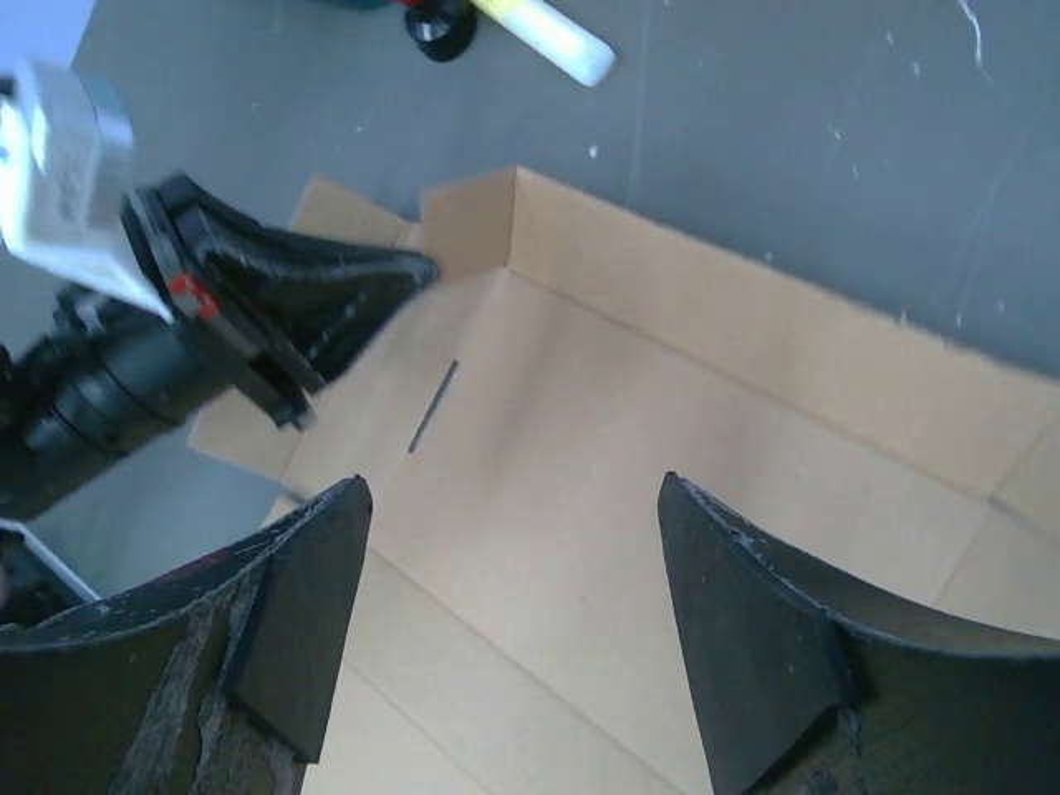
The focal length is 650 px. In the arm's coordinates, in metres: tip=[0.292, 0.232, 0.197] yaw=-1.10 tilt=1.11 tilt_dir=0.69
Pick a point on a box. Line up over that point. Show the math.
Box: pixel (593, 351)
Going straight down, the gripper lands at: (670, 511)
Gap right in the image ~ -0.037 m
Gap up in the image ~ 0.083 m
Image right, in the arm's axes = (cos(yaw), sin(yaw)) = (cos(-1.10), sin(-1.10)) = (0.454, -0.891)
Image up, in the arm's axes = (-sin(yaw), cos(yaw)) = (0.891, 0.454)
Move = gap right * image right + gap up * image up = -0.037 * (0.454, -0.891) + 0.083 * (0.891, 0.454) = (0.057, 0.071) m
Target = tip + move = (0.292, 0.232) + (0.057, 0.071) = (0.349, 0.303) m
Length of the move = sqrt(0.057**2 + 0.071**2) = 0.091 m
Lined up before moving (within 0.02 m)? 0.091 >= 0.02, so no
